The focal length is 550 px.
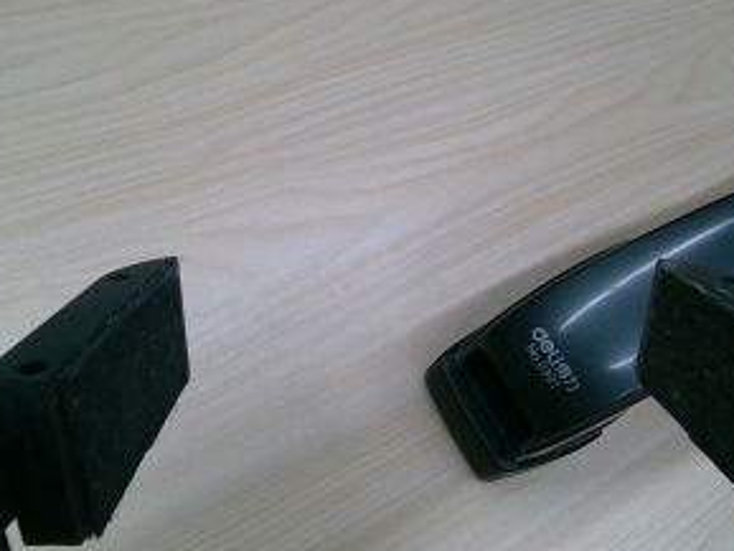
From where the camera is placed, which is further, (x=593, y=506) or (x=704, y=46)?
(x=704, y=46)

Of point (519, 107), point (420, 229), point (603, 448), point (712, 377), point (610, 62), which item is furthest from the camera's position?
point (610, 62)

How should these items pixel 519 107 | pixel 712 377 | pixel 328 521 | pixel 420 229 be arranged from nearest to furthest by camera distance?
1. pixel 712 377
2. pixel 328 521
3. pixel 420 229
4. pixel 519 107

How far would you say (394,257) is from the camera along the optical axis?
0.227 metres

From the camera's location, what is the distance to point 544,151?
0.889ft

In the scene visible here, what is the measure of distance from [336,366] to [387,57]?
171 mm

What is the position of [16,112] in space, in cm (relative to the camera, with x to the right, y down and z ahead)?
(-14.5, -6.7, 23.1)

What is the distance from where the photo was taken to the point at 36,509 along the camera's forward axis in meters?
0.070

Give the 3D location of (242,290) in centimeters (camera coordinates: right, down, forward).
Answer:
(-4.7, 0.6, 20.8)

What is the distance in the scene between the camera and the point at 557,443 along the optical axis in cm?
17.1

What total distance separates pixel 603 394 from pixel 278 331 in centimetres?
11.2

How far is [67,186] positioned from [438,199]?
15.2cm

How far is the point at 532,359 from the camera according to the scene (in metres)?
0.168

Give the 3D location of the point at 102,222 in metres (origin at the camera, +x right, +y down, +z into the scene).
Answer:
(-0.101, -0.020, 0.213)

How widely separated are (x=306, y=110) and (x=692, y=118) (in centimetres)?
21.4

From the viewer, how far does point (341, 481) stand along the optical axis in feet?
0.591

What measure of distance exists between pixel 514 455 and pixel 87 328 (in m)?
0.144

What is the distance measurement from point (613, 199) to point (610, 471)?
0.130 m

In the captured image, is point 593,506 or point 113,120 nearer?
point 593,506

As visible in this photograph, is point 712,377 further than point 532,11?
No

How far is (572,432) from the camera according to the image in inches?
6.48

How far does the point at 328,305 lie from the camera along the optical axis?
0.692 feet

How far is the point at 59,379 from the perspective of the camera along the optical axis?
2.62 inches
